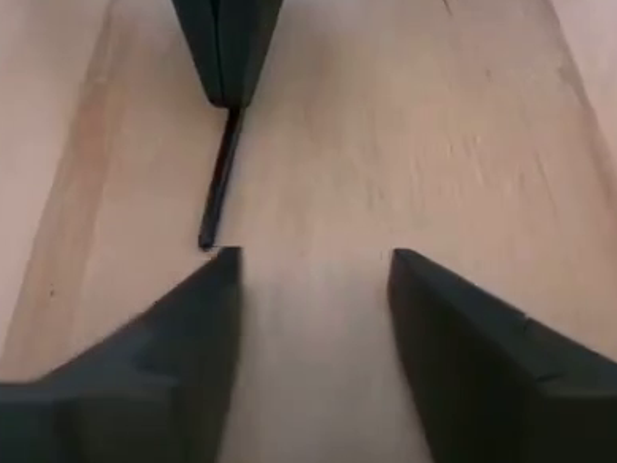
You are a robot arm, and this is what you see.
Who's farther from the camera here, the spot at (402, 64) or the spot at (141, 346)?
The spot at (402, 64) is more distant.
Guess how far the spot at (390, 59) is from the lens. Roughly is fine.
Around 14 cm.
From the camera, how far is the spot at (202, 189)? Roughly is fine.
I'd estimate 12 cm.
